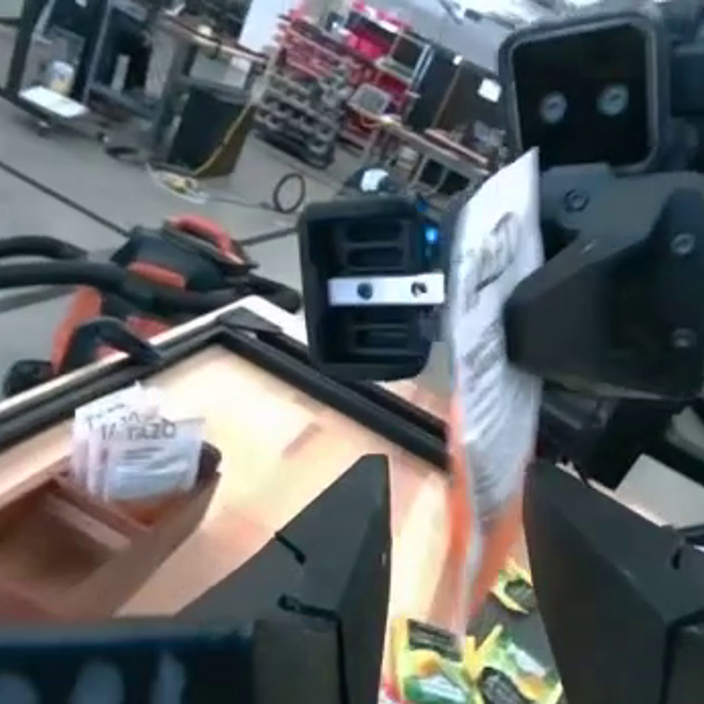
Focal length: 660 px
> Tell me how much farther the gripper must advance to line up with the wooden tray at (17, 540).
230 mm
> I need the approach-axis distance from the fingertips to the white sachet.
275 mm
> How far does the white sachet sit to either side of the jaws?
left: 177 mm
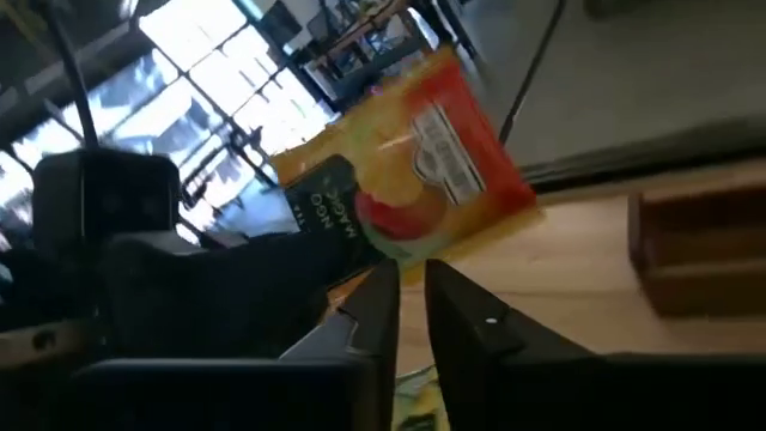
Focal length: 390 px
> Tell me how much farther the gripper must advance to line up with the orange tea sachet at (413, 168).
24 mm
